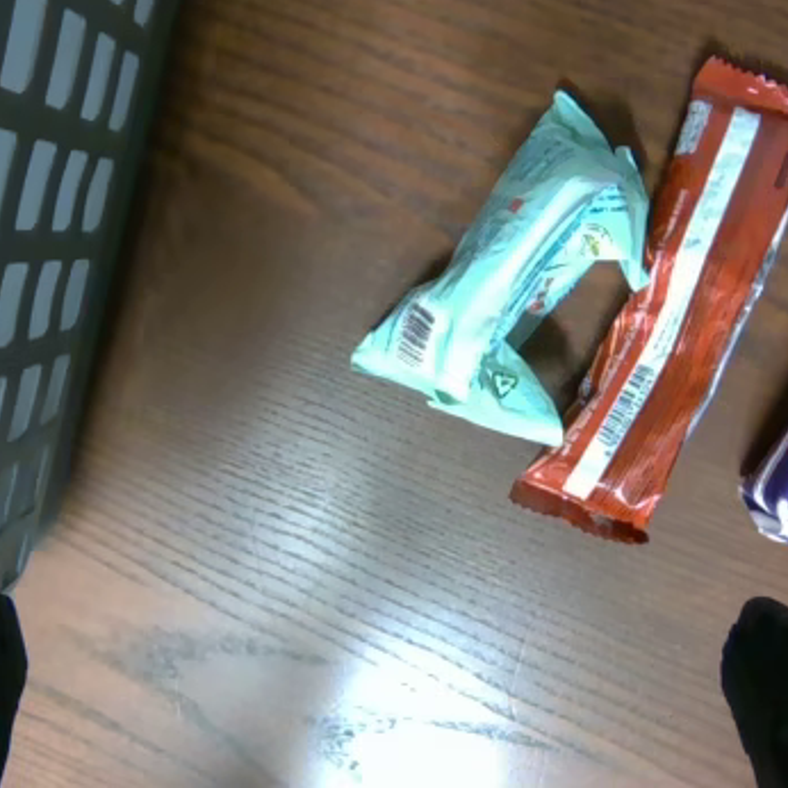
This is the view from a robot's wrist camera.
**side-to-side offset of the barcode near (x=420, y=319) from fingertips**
Something like 1.8 centimetres right.

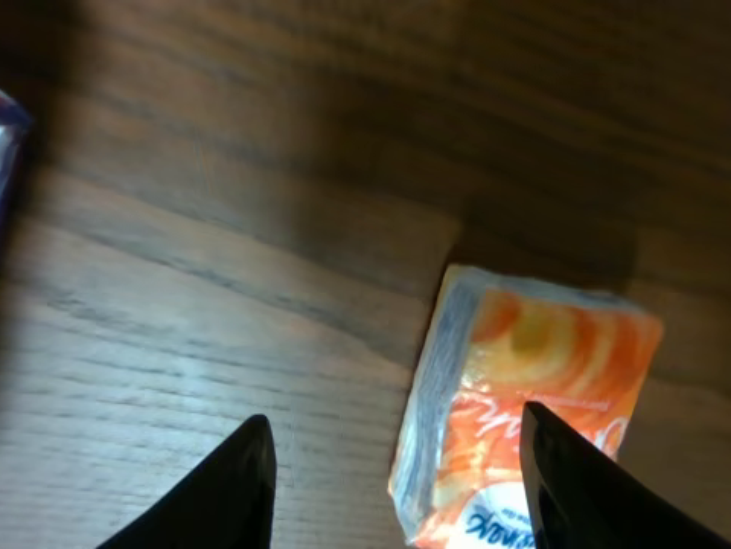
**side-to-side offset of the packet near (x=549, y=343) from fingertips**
Something like 3.9 centimetres right.

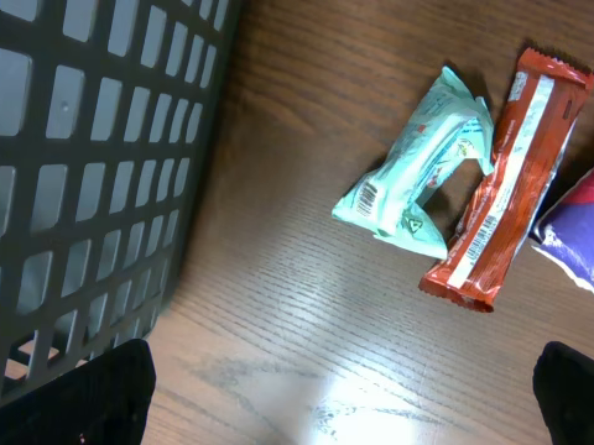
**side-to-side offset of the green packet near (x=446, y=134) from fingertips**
Something like 6.3 centimetres right.

